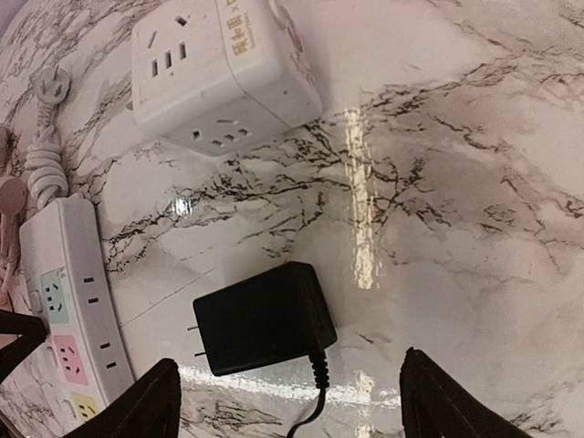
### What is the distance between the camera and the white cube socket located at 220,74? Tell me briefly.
Roughly 8.5 centimetres from the viewpoint.

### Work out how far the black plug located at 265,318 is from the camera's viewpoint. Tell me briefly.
Looks like 11.2 centimetres.

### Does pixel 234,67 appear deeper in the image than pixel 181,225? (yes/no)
No

